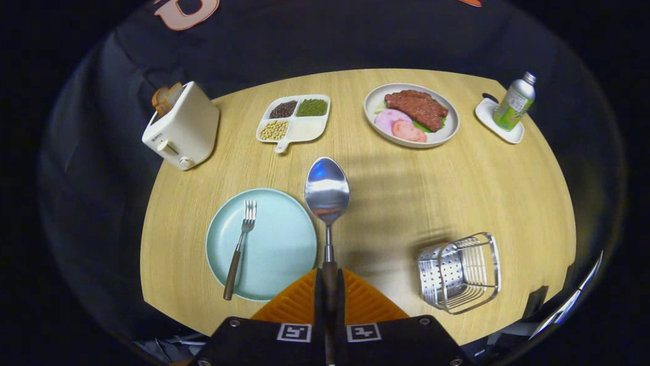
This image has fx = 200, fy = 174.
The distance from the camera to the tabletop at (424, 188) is 305 millimeters.
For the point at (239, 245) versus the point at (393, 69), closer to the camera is the point at (239, 245).
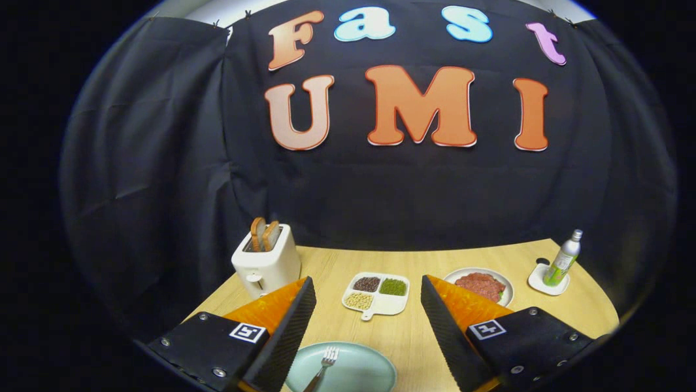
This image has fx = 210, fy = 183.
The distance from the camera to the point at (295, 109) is 719 millimeters.
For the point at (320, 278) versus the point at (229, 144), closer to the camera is the point at (320, 278).
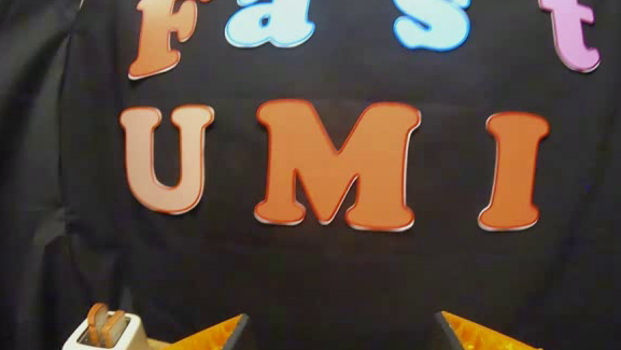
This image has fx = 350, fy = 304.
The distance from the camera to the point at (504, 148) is 698 millimeters.
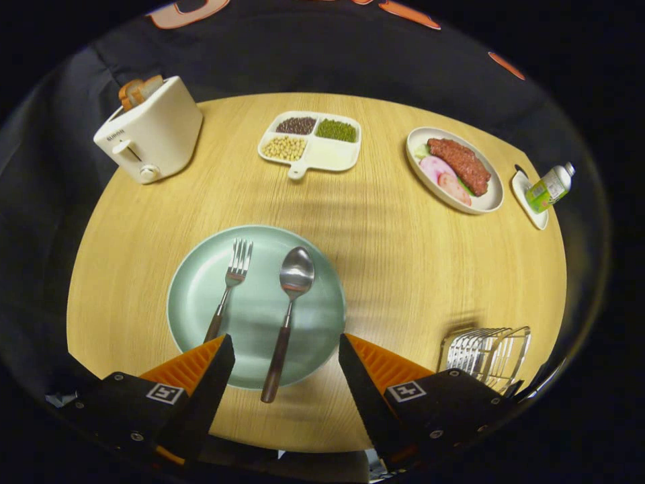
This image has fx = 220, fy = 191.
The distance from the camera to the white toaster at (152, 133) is 206 millimeters.
